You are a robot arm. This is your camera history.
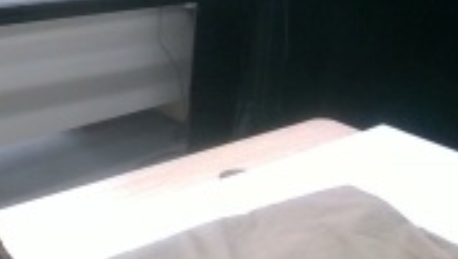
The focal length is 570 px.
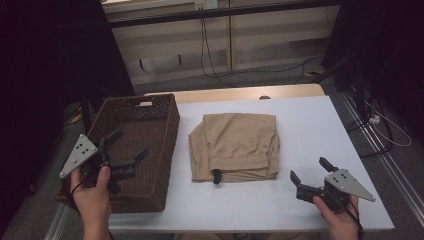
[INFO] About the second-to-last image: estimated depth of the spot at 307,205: 0.54 metres
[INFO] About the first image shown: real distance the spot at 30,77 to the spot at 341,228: 1.34 metres
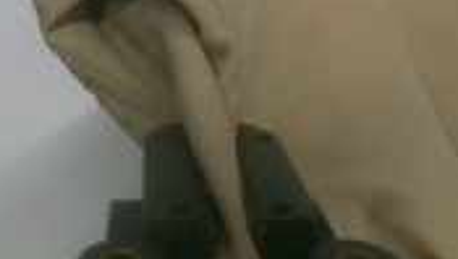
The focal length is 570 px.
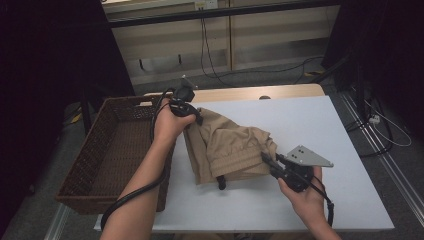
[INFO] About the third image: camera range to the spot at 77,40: 0.13 metres
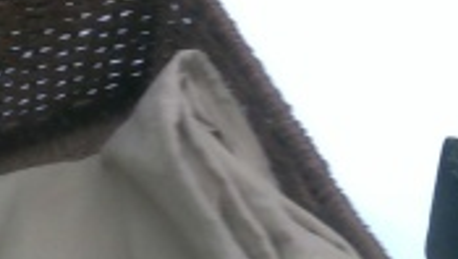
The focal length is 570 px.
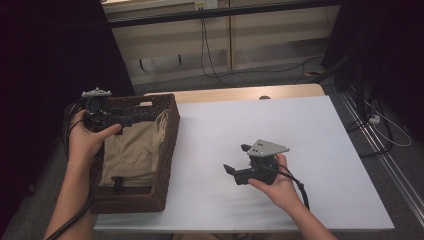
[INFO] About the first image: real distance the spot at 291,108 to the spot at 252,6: 0.33 metres
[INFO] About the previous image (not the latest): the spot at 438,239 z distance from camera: 0.10 metres
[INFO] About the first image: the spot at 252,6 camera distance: 1.65 metres
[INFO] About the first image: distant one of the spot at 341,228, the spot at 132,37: the spot at 132,37
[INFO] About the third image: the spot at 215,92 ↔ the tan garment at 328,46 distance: 0.07 metres
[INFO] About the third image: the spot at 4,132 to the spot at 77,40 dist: 0.11 metres
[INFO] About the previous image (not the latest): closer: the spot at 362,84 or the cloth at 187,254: the cloth at 187,254
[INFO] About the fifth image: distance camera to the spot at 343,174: 0.36 metres
